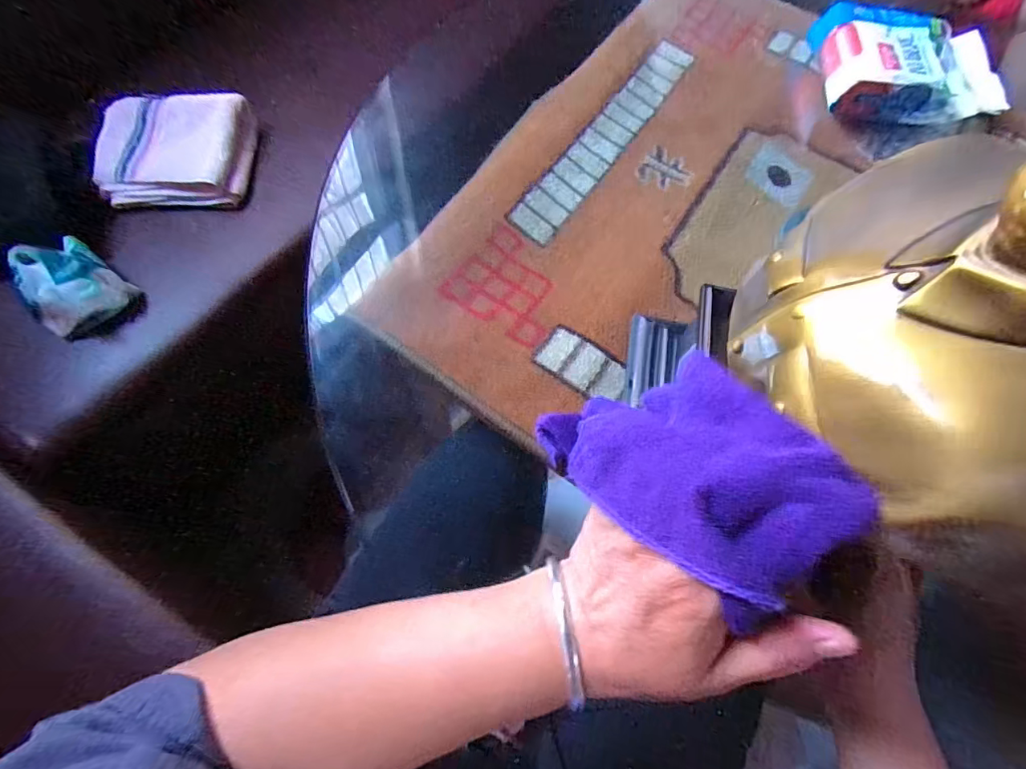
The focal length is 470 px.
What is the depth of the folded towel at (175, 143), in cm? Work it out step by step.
Edges: (94, 150), (257, 150)
Actual size ≈ 22.3 cm
Size in pixels = 257 − 94 = 163 px
Depth = focal length × actual size / size in pixels = 470 × 22.3 / 163 = 64.3 cm
